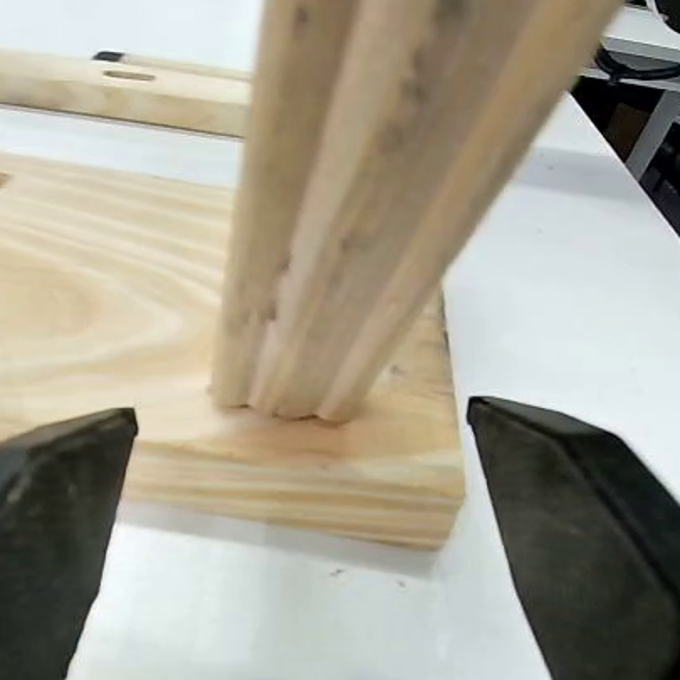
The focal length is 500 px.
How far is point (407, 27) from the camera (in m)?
0.06
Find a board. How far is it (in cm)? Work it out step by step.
Position in the image: (153, 94)
Edge pixels: (88, 115), (96, 61)
Span in the image = √((96 - 88)² + (115 - 61)²) = 55 px
Actual span ≈ 3.5 cm
Distance = focal length × actual span / span in the image = 500 × 3.5 / 55 = 31.8 cm
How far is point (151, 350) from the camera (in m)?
0.15
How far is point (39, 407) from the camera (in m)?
0.13
